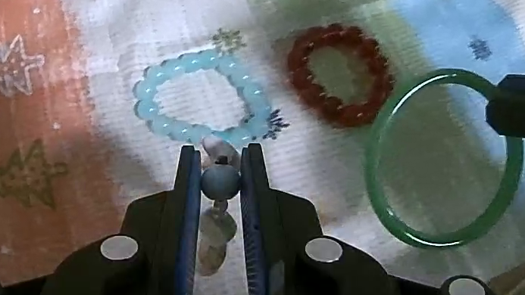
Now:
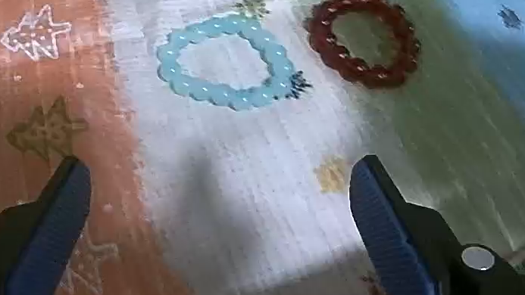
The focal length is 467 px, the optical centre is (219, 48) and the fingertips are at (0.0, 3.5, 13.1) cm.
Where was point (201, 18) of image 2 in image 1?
[177, 52]
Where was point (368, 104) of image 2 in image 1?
[344, 143]
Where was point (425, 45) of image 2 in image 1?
[398, 80]
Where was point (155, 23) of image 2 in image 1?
[131, 57]
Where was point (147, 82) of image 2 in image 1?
[124, 122]
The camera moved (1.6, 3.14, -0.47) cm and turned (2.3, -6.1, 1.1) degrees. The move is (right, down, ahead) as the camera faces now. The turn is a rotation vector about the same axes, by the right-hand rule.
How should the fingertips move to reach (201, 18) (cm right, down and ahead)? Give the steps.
Same point in image 1: (177, 52)
Lens distortion: small
With the camera's turn undone = (177, 52) rotated by (-2.3, 6.1, -1.1) degrees = (227, 71)
Shift in y = 71 - 18 = 53 px
Pixels from centre = 71 - 48 = 23 px
Depth = (focal length × move down - pixels from centre × move ahead) / shift = (467 × 3.14 - 23 × (-0.47)) / 53 = (1466.38 - (-10.81)) / 53 = 1477.19 / 53 = 27.9 cm
Right of the camera = (x - centre x) × depth / focal length = (201 - 219) × 27.9 / 467 = -1.1 cm
Down from the camera = (y - centre y) × depth / focal length = (18 - 48) × 27.9 / 467 = -1.8 cm
Offset = (right, down, depth) - fingertips = (-1.1, -1.8, 27.9) - (0.0, 3.5, 13.1) = (-1.1, -5.3, 14.8) cm
Would the fingertips close on that exact spot? no
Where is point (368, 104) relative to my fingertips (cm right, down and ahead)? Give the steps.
Same point in image 1: (344, 143)
Lens distortion: small
With the camera's turn undone = (344, 143) rotated by (-2.3, 6.1, -1.1) degrees = (403, 163)
Shift in y = 163 - 104 = 59 px
Pixels from centre = 163 - 48 = 115 px
Depth = (focal length × move down - pixels from centre × move ahead) / shift = (467 × 3.14 - 115 × (-0.47)) / 59 = (1466.38 - (-54.05)) / 59 = 1520.43 / 59 = 25.8 cm
Right of the camera ≈ 8.6 cm
Down from the camera ≈ 3.2 cm
Offset = (right, down, depth) - fingertips = (8.6, 3.2, 25.8) - (0.0, 3.5, 13.1) = (8.6, -0.3, 12.7) cm
Would the fingertips close on that exact spot? no
